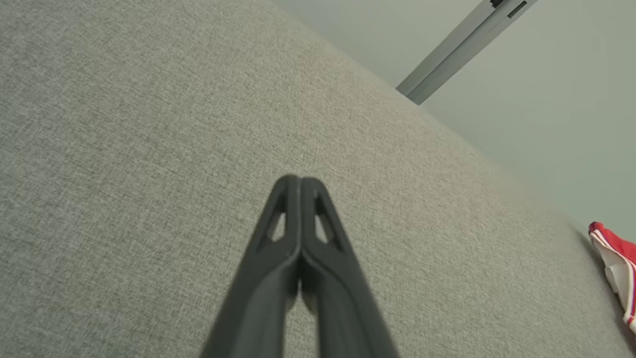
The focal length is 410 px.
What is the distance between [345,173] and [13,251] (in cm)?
19.5

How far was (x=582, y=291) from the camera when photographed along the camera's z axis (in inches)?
16.24

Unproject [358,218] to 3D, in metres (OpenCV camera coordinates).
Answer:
(0.026, 0.025, 0.261)

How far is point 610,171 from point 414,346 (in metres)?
0.911

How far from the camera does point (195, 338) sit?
0.531ft

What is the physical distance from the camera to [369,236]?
0.257 m

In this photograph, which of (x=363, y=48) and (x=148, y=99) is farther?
(x=363, y=48)

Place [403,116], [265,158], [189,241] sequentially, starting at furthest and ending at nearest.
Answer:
[403,116] → [265,158] → [189,241]

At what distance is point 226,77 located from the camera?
26.5cm

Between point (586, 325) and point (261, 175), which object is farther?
point (586, 325)

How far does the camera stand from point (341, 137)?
30.7 centimetres

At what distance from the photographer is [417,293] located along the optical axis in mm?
255

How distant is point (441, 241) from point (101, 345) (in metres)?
0.234

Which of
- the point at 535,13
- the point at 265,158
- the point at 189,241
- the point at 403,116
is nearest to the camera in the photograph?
the point at 189,241

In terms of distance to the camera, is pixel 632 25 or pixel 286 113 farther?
pixel 632 25

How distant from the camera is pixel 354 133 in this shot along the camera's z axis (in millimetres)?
322

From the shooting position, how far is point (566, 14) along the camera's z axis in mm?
709

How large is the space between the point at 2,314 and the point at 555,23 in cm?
84.1

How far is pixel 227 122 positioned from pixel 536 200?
40.3 centimetres

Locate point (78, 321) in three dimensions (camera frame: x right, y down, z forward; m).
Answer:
(-0.085, 0.051, 0.140)

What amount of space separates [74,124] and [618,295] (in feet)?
1.806

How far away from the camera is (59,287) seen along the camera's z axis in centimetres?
14.1

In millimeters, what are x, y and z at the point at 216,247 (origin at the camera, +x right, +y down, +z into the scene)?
(-47, 32, 188)
